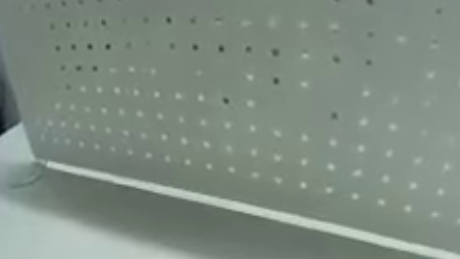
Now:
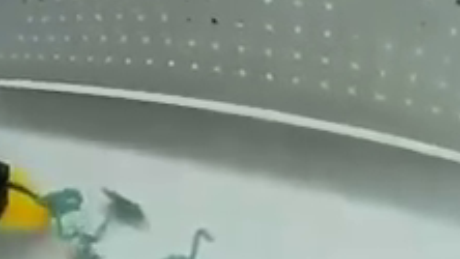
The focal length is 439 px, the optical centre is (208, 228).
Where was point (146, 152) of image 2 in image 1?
out of view
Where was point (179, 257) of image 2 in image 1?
out of view
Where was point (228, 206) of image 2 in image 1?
out of view
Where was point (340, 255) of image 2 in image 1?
out of view
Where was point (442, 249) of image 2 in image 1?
out of view
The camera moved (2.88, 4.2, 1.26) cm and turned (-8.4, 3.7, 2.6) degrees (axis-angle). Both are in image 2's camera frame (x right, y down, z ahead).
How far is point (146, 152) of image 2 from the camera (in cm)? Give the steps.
Same point in image 1: out of view, so can't triangulate
Depth ≈ 40.3 cm
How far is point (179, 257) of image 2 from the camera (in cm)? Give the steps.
Same point in image 1: out of view, so can't triangulate
Depth ≈ 31.3 cm
